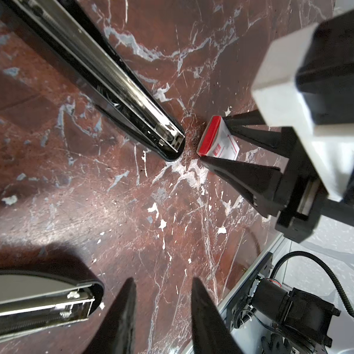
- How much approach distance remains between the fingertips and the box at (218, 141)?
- Approx. 5.0 inches.
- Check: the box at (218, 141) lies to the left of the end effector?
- no
